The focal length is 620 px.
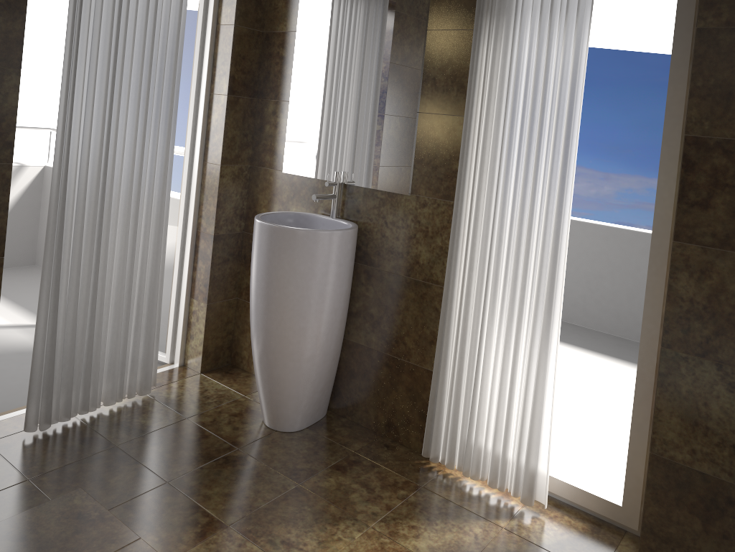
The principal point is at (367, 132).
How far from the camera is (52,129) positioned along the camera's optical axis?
4902mm

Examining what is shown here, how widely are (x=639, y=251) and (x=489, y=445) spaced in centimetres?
264

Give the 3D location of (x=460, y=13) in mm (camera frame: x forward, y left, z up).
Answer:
(2594, -389, 500)

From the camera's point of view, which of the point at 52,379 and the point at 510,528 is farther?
the point at 52,379

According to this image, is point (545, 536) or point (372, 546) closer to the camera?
point (372, 546)

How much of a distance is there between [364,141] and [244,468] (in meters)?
1.40

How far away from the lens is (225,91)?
3155 millimetres

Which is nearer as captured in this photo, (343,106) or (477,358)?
(477,358)

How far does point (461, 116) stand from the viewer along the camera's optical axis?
8.42 feet

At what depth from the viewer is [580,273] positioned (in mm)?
4784

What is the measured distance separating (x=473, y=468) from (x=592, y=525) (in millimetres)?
449

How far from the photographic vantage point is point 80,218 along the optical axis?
2522 mm

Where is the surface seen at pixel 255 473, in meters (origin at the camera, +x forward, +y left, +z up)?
(2.35, 0.42, -1.29)

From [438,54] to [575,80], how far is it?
2.01 ft

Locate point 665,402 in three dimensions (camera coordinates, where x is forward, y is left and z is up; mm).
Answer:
(2063, -989, -896)

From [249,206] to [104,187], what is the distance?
0.86 meters

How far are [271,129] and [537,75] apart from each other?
1.46 metres

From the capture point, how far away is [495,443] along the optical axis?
2.35 meters

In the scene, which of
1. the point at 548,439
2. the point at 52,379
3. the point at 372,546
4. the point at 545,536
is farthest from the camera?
the point at 52,379

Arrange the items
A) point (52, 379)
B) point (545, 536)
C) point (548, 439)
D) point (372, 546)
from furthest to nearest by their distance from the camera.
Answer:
point (52, 379) → point (548, 439) → point (545, 536) → point (372, 546)

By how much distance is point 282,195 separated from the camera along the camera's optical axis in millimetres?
3160

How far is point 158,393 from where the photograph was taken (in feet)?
9.54

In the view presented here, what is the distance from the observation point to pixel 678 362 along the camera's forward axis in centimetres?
204
